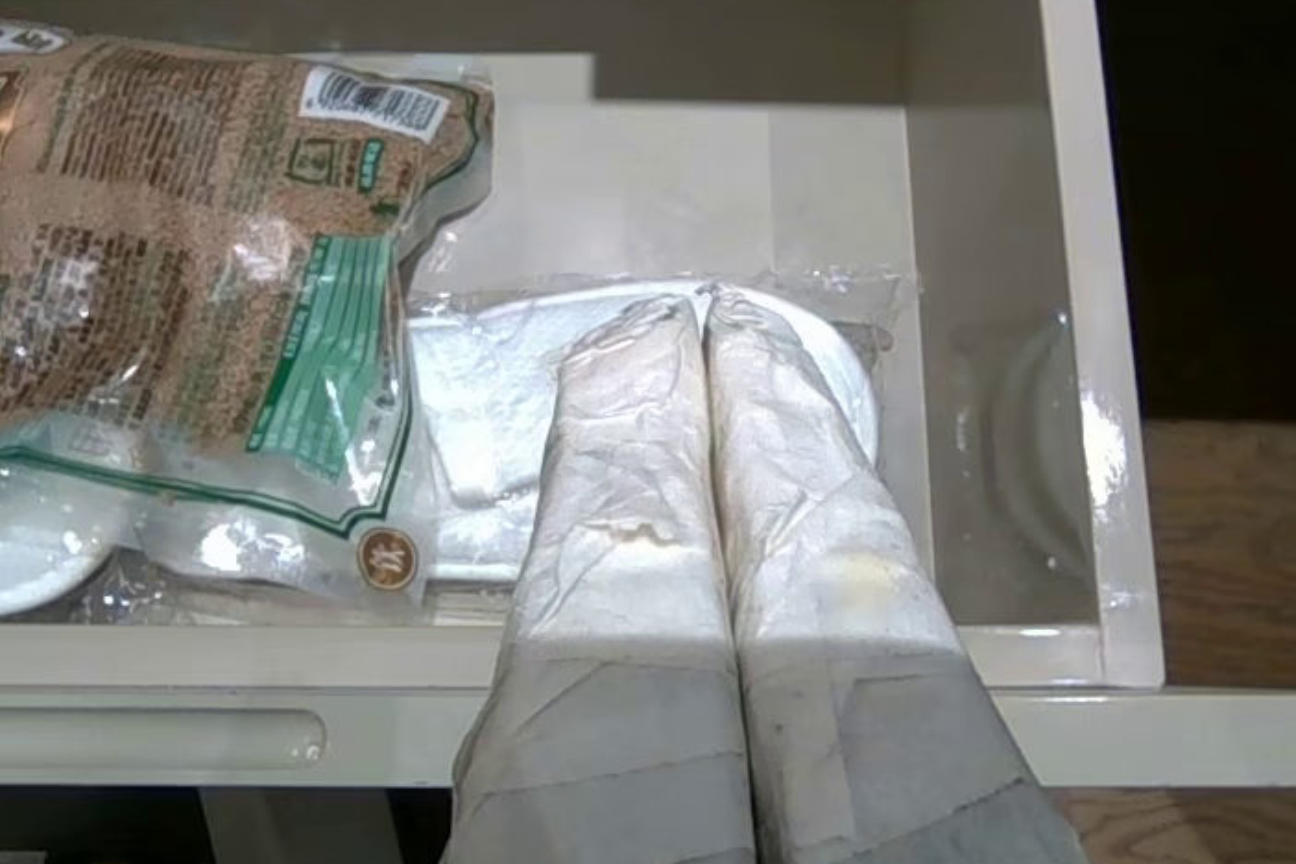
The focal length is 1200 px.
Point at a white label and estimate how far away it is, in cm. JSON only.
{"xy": [407, 111], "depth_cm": 44.2}
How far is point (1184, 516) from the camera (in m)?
0.85
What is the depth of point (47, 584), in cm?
39.2
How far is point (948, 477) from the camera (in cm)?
42.7
